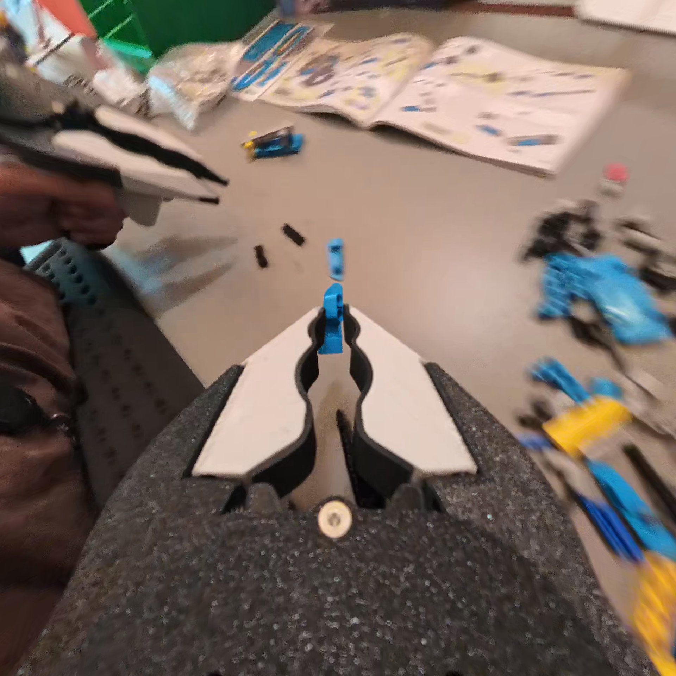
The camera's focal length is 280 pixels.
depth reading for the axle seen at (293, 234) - 10.4 inches.
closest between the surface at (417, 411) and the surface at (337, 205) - The surface at (417, 411).
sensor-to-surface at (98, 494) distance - 7.6 inches.
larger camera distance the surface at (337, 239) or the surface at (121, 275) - The surface at (121, 275).
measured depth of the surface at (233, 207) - 12.1 inches.
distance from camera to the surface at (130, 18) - 19.3 inches.
